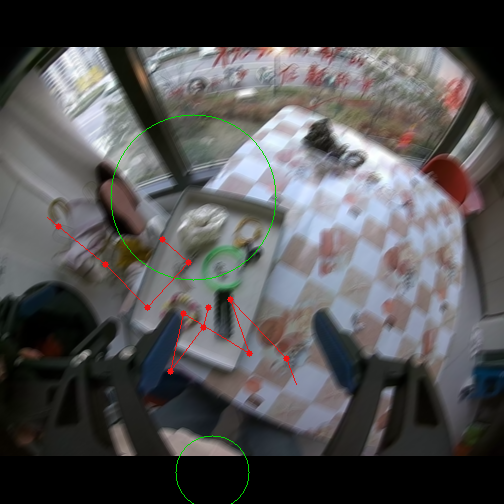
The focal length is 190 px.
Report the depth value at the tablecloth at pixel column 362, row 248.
346 millimetres
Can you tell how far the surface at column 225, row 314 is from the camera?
321 millimetres
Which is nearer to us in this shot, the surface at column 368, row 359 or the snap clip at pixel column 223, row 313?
the surface at column 368, row 359
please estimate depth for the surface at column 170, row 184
895 millimetres
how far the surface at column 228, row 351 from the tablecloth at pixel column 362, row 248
326 millimetres
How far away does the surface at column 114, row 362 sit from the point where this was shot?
65 millimetres
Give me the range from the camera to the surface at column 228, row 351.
308 millimetres
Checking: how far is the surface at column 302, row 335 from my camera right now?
310 millimetres
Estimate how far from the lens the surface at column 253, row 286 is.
337 millimetres
